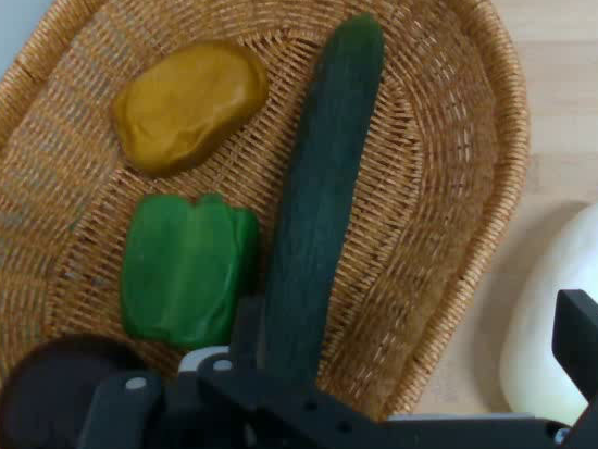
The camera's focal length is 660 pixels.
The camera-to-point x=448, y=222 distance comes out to 15 inches.
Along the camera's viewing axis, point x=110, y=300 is 15 inches out.
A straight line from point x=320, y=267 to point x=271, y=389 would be 8 inches long.
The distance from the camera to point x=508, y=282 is 15 inches.
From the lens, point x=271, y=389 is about 5 inches away.
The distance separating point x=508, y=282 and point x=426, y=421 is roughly 11 inches.
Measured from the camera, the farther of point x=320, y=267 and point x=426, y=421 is point x=320, y=267.
